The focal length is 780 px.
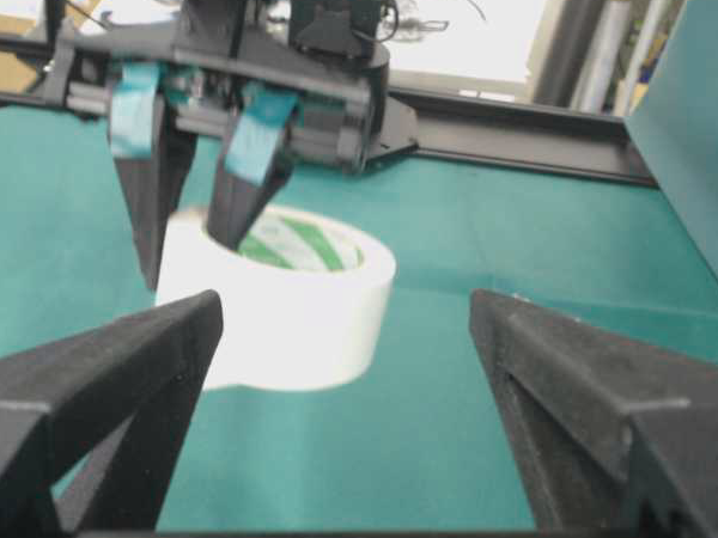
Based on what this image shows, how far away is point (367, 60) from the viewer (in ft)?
2.736

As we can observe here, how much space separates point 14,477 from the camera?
7.8 cm

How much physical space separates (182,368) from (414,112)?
81.9cm

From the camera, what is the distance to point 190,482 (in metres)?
0.421

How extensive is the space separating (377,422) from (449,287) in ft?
0.591

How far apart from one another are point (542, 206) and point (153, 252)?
556 mm

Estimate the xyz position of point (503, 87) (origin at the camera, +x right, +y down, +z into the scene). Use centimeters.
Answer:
(25.7, -32.3, 139.1)

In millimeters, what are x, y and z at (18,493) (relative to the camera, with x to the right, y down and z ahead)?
(-34, 23, 78)

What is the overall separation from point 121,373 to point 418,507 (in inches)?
13.97

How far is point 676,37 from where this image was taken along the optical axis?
2.937 ft

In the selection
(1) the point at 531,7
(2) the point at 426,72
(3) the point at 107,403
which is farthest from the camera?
(1) the point at 531,7

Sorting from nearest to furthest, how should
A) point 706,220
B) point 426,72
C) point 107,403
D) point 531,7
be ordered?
point 107,403, point 706,220, point 426,72, point 531,7

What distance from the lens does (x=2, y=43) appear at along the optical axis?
1001 millimetres

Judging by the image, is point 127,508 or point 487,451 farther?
point 487,451

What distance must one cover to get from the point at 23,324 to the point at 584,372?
48.0 cm

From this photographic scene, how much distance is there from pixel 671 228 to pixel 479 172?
0.203 m

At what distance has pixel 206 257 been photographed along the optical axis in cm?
27.5

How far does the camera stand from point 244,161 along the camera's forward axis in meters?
0.299

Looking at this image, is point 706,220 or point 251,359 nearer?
point 251,359

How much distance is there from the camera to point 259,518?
408mm

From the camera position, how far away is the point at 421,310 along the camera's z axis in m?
0.597

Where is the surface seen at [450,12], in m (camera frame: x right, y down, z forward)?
(0.204, -0.573, 1.745)

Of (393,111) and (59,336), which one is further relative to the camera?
(393,111)
